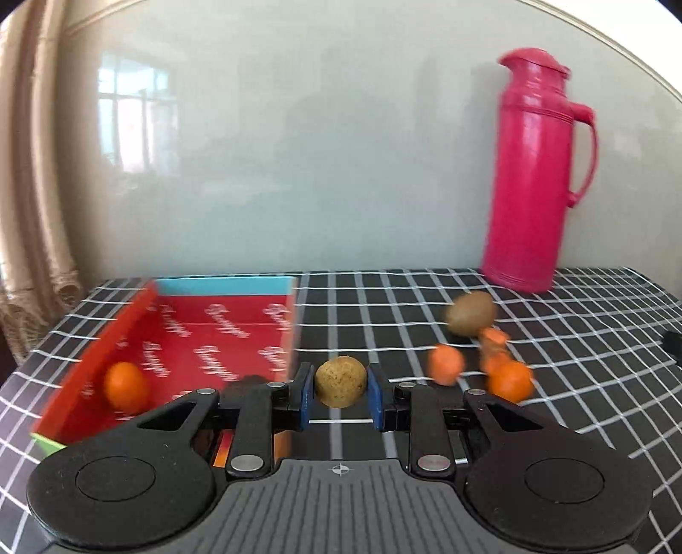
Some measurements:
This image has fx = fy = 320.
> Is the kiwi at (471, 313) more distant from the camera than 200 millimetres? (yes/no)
yes
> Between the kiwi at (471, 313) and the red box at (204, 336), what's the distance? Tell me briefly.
roughly 288 millimetres
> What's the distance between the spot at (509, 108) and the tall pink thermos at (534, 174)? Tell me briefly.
About 105 millimetres.
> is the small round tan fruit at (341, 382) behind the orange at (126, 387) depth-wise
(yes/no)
no
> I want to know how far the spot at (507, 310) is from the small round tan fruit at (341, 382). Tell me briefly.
approx 352 millimetres
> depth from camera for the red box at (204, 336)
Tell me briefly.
The red box at (204, 336) sits about 327 millimetres away.
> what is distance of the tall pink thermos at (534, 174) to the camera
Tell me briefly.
Depth: 371 millimetres.
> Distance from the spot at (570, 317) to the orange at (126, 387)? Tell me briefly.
Roughly 522 millimetres in a straight line.
